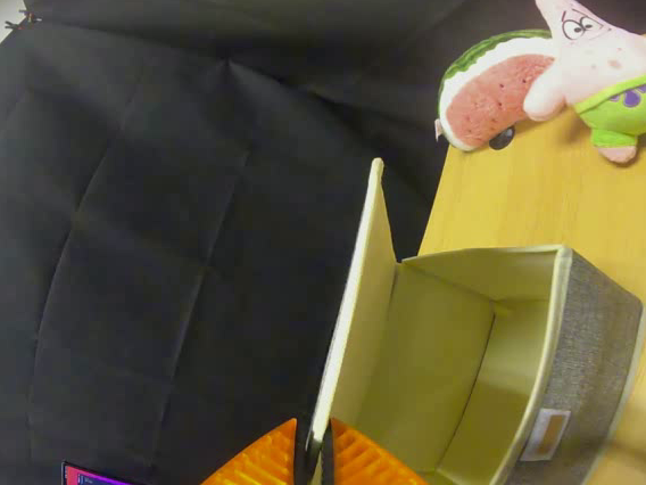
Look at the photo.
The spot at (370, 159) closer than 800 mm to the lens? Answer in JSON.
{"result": false}

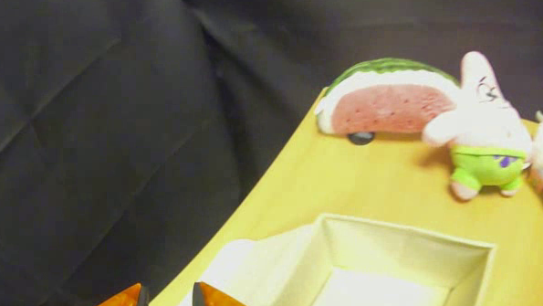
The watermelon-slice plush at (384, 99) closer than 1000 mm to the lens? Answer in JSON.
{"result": true}

